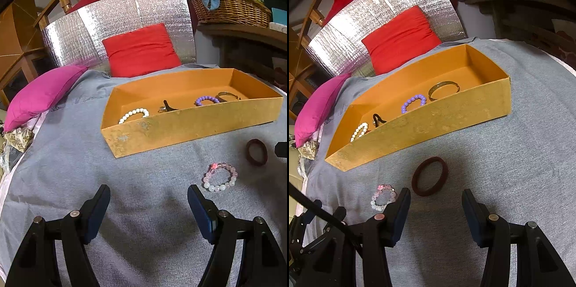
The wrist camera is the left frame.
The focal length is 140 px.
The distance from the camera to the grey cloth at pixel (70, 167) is 0.246 m.
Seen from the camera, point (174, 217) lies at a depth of 0.139 m.
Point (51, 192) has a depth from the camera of 0.209 m.
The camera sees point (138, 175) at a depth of 0.196 m.
